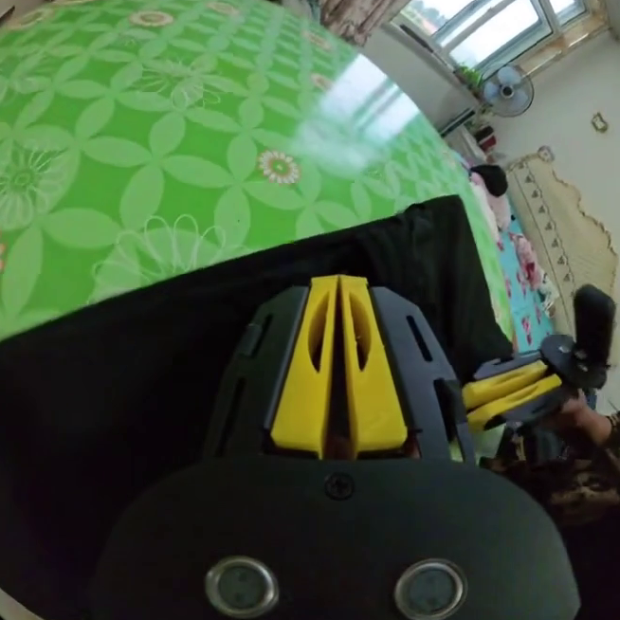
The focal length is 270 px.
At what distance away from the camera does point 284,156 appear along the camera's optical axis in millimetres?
356

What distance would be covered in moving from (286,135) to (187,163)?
7.36 inches

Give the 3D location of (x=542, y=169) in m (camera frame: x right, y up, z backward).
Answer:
(2.856, 1.668, -2.179)

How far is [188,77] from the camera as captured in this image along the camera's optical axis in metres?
0.297

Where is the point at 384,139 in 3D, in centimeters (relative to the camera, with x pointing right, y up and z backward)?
(18.4, 42.4, -56.5)

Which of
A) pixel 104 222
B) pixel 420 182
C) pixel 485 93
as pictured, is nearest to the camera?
pixel 104 222

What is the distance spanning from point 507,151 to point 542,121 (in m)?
0.682

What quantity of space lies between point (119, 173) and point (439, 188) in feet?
2.469

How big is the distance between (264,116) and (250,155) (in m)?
0.109

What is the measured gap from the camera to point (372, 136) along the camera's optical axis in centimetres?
52.9

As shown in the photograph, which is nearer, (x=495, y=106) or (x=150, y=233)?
(x=150, y=233)

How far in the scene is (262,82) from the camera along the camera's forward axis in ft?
1.258

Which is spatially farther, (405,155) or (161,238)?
(405,155)

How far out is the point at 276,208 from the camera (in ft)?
1.056

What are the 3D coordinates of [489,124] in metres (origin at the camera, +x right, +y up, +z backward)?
(2.475, 2.519, -2.575)

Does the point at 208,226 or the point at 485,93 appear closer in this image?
the point at 208,226

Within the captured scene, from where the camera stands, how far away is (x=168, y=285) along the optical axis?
0.729 ft

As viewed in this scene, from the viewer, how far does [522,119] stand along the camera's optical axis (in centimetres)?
221.3

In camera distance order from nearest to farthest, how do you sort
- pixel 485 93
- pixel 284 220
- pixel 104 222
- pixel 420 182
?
pixel 104 222 → pixel 284 220 → pixel 420 182 → pixel 485 93

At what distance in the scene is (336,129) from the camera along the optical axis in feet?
1.499

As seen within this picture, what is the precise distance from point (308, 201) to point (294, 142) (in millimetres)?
120

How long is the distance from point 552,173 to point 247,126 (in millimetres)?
3738

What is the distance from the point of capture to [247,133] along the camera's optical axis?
1.084 ft
